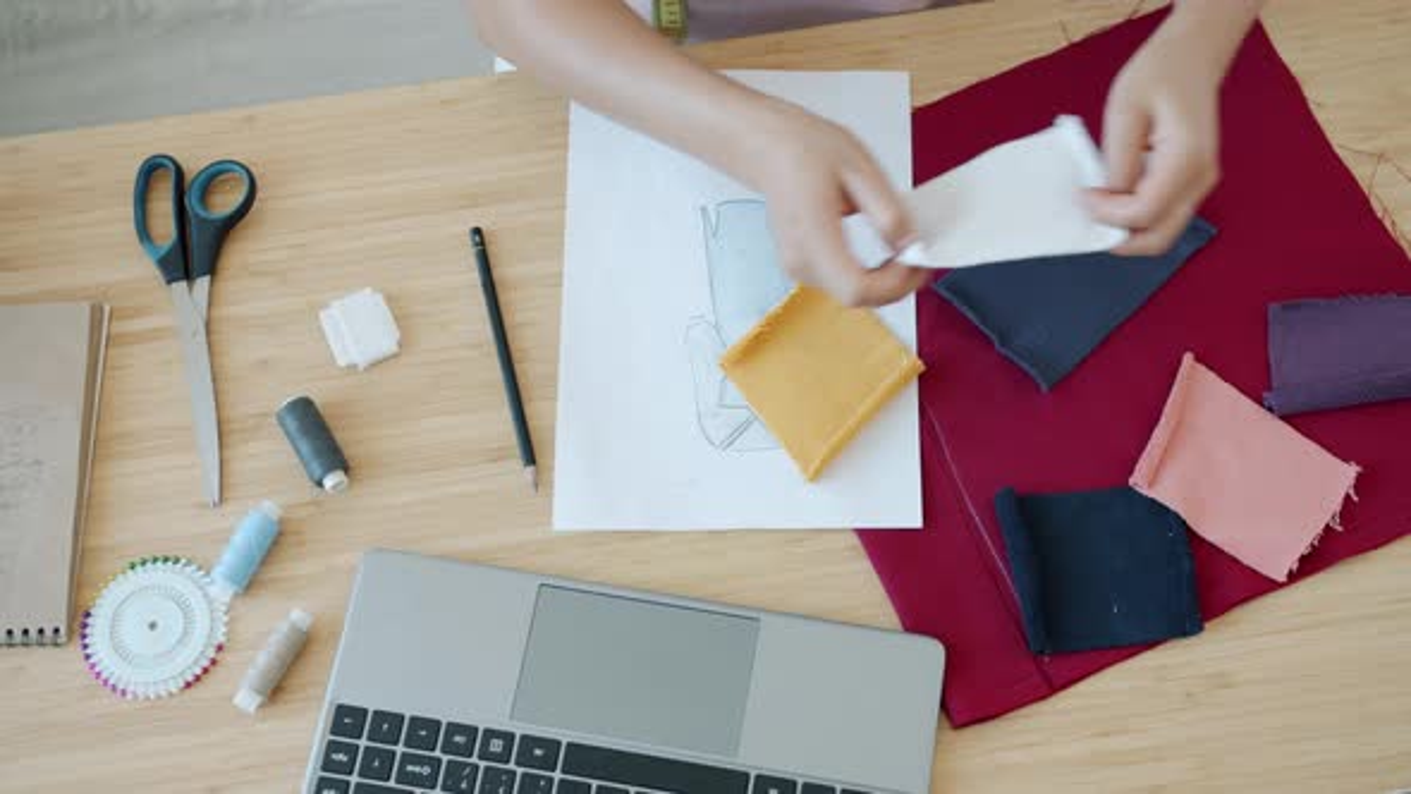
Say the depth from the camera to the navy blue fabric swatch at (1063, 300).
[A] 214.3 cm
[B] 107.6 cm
[B]
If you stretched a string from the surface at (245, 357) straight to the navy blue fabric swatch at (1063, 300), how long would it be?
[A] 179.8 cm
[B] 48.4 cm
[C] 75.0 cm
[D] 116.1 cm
[B]
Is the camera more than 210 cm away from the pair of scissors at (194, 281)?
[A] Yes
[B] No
[B]
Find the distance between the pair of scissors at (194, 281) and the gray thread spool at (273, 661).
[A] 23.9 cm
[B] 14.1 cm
[A]
